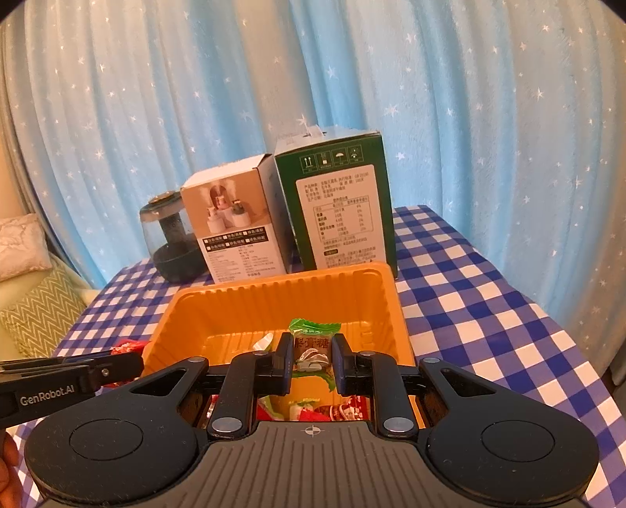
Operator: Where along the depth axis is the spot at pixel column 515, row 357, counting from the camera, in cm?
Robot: 24.5
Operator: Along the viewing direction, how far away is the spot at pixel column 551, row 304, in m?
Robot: 0.675
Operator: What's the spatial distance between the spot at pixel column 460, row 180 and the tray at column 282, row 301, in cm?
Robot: 54.7
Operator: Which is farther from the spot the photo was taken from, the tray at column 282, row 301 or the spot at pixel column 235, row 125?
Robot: spot at pixel column 235, row 125
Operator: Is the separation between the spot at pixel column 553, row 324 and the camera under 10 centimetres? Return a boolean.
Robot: false
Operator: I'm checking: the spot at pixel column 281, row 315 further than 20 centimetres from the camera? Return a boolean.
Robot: true
